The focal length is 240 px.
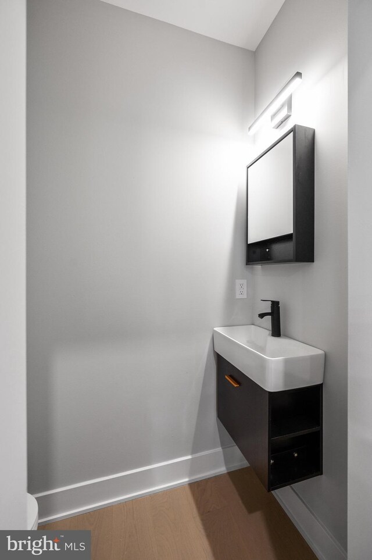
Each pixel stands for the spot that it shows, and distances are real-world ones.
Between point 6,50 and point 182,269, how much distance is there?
3.42 feet

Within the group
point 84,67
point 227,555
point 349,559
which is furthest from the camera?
point 84,67

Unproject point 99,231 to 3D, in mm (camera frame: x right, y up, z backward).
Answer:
(-455, 256, -1272)

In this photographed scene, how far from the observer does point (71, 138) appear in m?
1.22

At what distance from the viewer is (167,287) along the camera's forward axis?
54.5 inches

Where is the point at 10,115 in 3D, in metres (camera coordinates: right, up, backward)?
(-0.47, 0.44, -0.65)

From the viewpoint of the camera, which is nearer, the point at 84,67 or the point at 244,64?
the point at 84,67

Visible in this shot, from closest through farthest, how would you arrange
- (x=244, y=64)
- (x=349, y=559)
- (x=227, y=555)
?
(x=349, y=559) → (x=227, y=555) → (x=244, y=64)

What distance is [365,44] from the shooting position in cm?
67

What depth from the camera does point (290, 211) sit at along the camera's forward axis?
1109 millimetres

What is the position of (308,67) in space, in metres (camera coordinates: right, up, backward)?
(0.55, 0.96, -1.09)

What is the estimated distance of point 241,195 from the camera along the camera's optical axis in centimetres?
153

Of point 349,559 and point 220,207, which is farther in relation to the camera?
point 220,207

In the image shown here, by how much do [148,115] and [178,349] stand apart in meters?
1.32

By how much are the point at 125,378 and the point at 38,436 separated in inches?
18.7

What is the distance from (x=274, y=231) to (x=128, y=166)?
84cm

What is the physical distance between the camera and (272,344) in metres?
1.18

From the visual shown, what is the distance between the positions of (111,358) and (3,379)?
756 millimetres

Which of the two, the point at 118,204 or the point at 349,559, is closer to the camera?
the point at 349,559

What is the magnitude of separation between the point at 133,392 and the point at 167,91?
1.69m

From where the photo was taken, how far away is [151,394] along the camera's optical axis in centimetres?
137

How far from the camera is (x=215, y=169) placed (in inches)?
57.6

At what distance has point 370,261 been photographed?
676 mm
